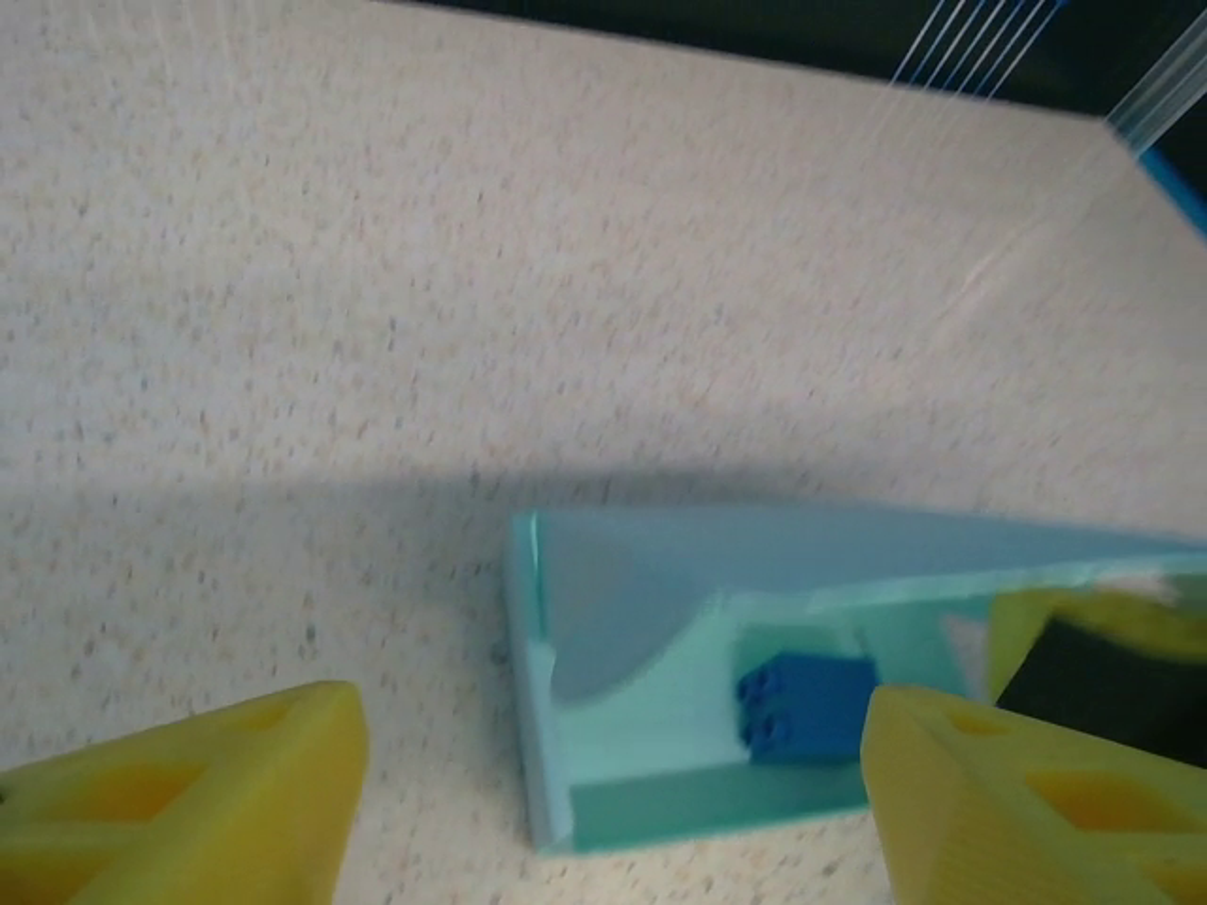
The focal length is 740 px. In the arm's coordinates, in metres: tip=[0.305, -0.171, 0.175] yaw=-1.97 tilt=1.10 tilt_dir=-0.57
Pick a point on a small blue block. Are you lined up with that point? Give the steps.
Small blue block: at (802, 702)
Spot straight below the gripper: (449, 856)
Error right in the image ≈ 0.114 m
Error up in the image ≈ 0.050 m
Image right, in the arm's axes = (cos(yaw), sin(yaw)) = (cos(-1.97), sin(-1.97)) = (-0.389, -0.921)
Image up, in the arm's axes = (-sin(yaw), cos(yaw)) = (0.921, -0.389)
Move = error right × image right + error up × image up = 0.114 × (-0.389, -0.921) + 0.050 × (0.921, -0.389) = (0.002, -0.124) m
New position = tip + move = (0.305, -0.171) + (0.002, -0.124) = (0.307, -0.295) m
Distance to move = √(0.002² + (-0.124)²) = 0.124 m
Lined up (within 0.02 m)? 0.124 ≥ 0.02, so no
